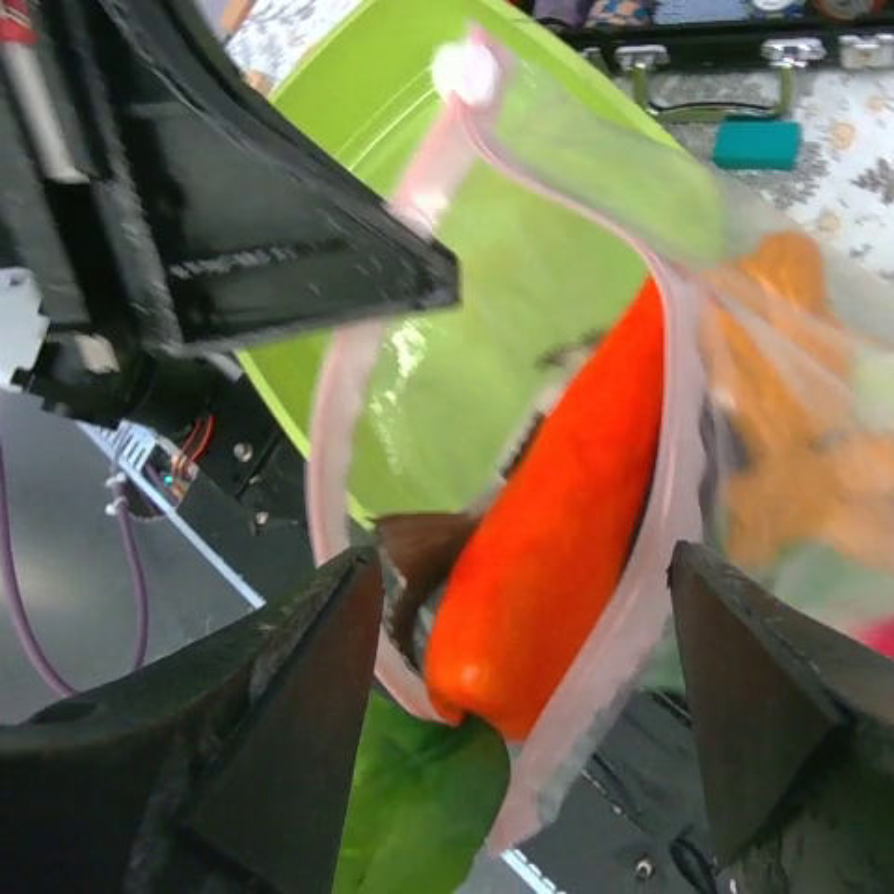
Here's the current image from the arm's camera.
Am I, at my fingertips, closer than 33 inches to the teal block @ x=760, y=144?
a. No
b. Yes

b

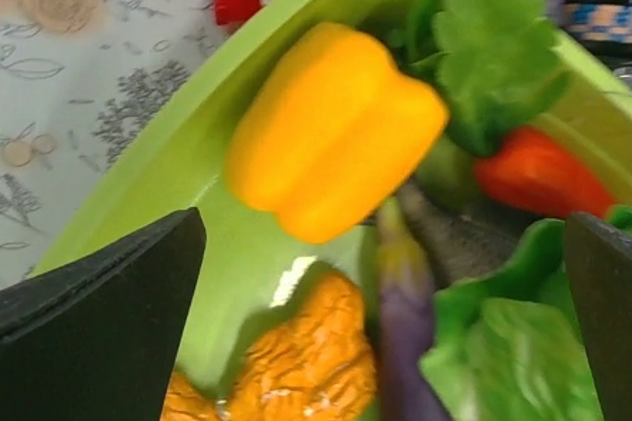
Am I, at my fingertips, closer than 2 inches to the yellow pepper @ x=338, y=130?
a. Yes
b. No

b

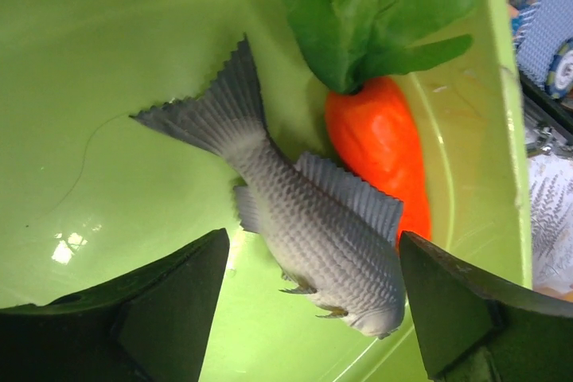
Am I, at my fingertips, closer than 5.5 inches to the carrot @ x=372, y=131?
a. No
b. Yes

b

